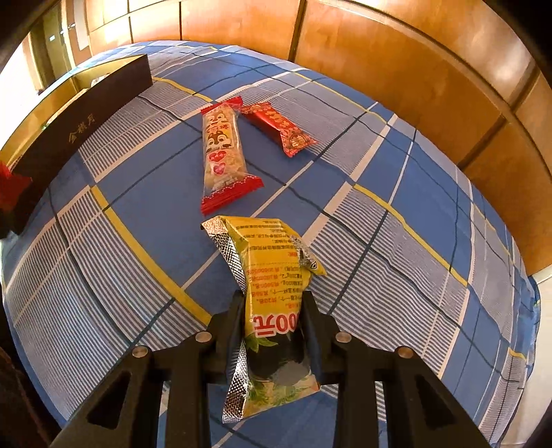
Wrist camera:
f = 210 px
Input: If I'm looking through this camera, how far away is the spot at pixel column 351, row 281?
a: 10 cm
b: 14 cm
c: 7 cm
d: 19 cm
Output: b
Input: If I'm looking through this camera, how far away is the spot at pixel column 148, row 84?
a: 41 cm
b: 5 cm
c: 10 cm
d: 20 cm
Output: d
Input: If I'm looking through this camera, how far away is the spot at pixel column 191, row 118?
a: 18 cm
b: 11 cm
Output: a
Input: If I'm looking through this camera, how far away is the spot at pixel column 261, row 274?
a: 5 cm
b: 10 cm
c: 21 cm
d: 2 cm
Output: b
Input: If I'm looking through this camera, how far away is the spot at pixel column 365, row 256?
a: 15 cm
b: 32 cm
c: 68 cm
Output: a
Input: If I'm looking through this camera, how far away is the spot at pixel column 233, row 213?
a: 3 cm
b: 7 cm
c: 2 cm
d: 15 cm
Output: d
